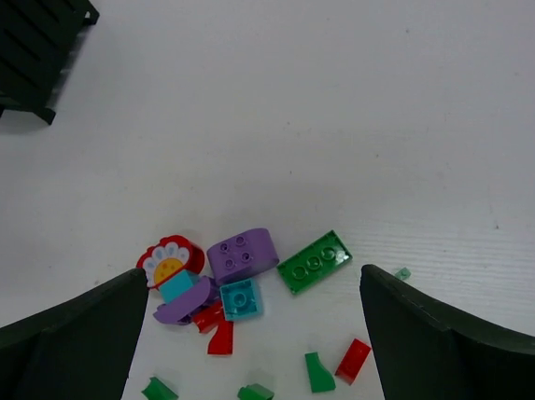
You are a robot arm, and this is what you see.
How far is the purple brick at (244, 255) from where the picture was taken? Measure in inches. about 12.8 in
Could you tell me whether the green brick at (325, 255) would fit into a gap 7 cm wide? yes
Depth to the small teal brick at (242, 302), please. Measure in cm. about 34.1 cm
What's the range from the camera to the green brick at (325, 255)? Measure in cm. about 34.0 cm
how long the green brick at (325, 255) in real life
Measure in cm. about 6.5 cm
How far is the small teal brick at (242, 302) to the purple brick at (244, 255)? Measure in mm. about 47 mm
